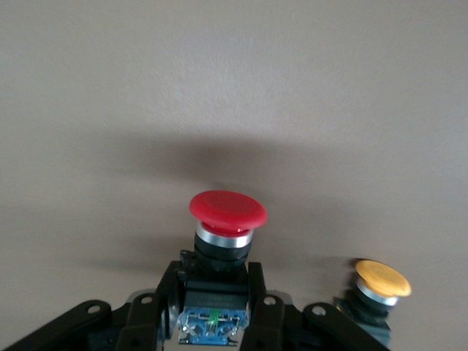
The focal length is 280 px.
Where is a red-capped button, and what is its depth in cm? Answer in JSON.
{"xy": [229, 212], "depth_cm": 14.1}
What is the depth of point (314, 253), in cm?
23.2
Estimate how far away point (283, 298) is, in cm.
13.9
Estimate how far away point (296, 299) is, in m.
0.24
